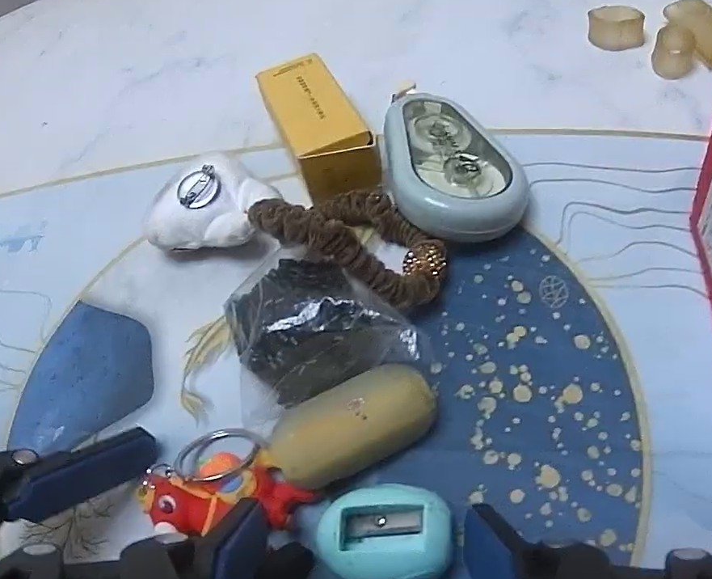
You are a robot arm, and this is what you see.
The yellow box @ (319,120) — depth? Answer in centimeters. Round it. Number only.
24

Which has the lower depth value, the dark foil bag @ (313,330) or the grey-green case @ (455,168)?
dark foil bag

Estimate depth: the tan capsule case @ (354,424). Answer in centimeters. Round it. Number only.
18

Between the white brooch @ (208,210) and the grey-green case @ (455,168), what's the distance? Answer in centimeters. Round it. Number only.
10

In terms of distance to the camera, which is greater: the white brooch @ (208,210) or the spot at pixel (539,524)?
white brooch @ (208,210)

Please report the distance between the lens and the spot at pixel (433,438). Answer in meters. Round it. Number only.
0.19

